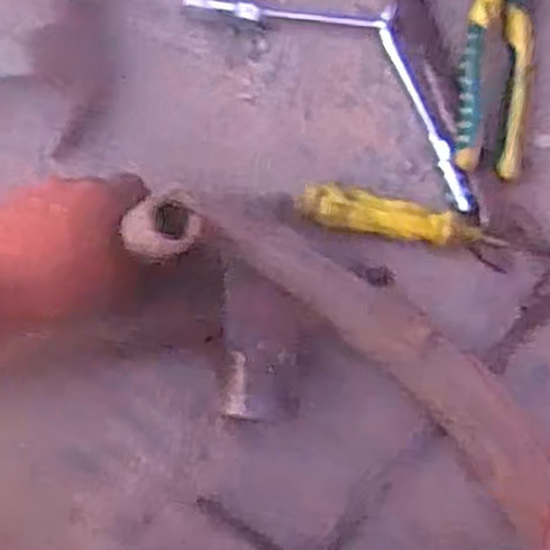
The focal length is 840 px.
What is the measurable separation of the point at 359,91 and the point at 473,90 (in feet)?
0.244

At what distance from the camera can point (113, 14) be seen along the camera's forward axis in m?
0.549

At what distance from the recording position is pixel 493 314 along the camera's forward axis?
0.586m

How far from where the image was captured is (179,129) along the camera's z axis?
57.2 centimetres

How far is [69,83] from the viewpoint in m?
0.544

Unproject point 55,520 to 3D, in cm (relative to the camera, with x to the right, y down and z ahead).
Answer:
(-14.9, 16.6, 55.7)

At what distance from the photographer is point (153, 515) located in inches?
21.99

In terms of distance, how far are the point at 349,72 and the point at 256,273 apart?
15.9 cm

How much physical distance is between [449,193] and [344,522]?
234 millimetres

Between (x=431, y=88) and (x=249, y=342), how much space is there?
213mm

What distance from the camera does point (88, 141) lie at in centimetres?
55.3

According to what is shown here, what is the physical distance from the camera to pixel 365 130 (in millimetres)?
590

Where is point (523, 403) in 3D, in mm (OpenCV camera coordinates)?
(169, 88, 592)

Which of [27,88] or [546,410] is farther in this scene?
[546,410]

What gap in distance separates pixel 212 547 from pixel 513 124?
1.147ft

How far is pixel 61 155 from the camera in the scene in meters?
0.549

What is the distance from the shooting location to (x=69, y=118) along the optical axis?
546mm

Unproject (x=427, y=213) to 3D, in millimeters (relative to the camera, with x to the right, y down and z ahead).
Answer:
(100, -40, 571)

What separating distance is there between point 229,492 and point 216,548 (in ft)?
0.130
